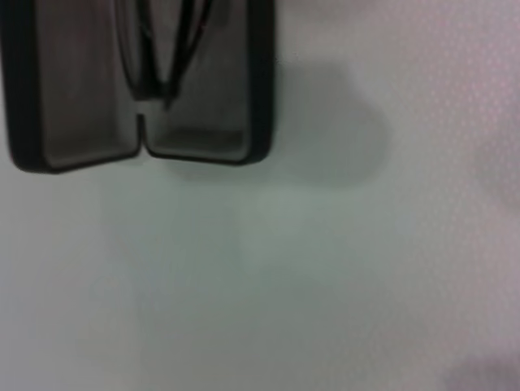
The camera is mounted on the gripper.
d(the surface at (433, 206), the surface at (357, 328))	63 mm
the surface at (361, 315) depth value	209 mm
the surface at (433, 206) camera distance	187 mm
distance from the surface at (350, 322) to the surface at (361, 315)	6 mm
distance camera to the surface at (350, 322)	212 mm
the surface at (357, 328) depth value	211 mm
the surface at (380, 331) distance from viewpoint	206 mm
